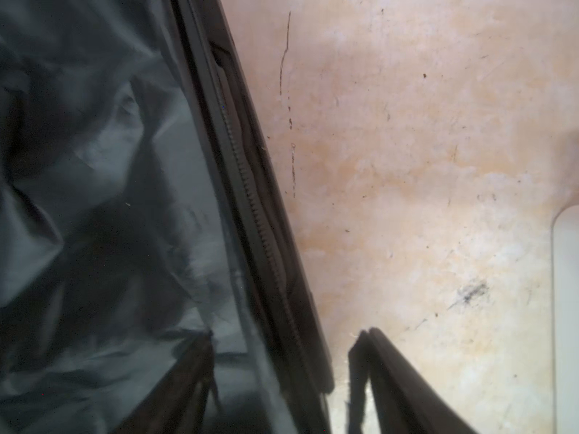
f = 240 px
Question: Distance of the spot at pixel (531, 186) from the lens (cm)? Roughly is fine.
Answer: 19 cm

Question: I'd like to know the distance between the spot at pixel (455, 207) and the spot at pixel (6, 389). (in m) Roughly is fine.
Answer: 0.38 m

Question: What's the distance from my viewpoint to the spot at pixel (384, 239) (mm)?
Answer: 198 mm

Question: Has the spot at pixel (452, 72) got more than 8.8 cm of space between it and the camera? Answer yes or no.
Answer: yes

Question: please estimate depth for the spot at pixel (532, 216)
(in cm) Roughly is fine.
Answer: 19 cm

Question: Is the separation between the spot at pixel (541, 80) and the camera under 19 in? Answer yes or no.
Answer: yes

